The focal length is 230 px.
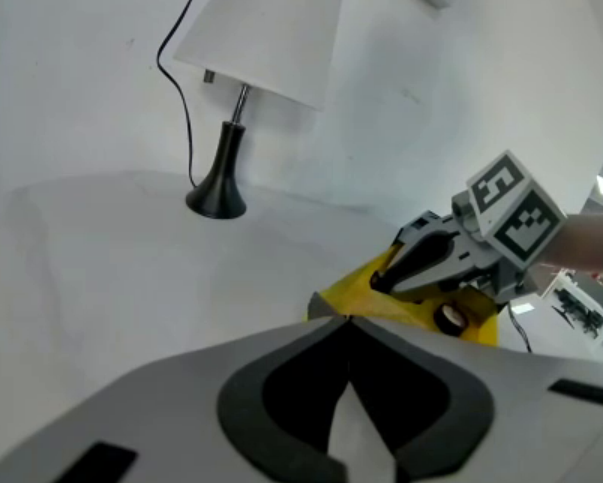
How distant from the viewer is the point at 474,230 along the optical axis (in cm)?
18.1

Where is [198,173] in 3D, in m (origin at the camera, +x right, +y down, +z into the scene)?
(-0.217, -0.135, 0.451)

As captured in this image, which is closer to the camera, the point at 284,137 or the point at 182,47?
the point at 182,47

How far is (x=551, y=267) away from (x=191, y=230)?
44.1 centimetres

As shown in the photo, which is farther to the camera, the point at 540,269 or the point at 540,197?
the point at 540,269

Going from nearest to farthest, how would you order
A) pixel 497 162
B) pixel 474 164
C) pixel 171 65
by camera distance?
pixel 497 162 < pixel 171 65 < pixel 474 164

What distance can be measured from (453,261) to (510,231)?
68mm

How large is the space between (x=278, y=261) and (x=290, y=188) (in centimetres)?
24.7

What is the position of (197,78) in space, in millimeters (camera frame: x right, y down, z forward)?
(-207, -289, 348)

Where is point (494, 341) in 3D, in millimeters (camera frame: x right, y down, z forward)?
(231, 137, 214)

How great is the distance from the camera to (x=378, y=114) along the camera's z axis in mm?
433

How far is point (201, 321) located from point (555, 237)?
34.8 centimetres

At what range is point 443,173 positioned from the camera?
1.802 ft

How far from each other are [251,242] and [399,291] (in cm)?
20.8

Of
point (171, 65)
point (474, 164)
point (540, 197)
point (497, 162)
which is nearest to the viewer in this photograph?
point (540, 197)

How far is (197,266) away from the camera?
257mm

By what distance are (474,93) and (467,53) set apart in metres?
0.116

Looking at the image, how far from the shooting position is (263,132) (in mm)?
428

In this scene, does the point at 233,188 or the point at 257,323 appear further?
the point at 233,188

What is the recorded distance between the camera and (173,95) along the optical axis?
35.7 centimetres

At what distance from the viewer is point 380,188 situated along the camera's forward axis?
1.787 ft

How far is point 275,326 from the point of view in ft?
0.740

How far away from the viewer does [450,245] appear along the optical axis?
0.214 m
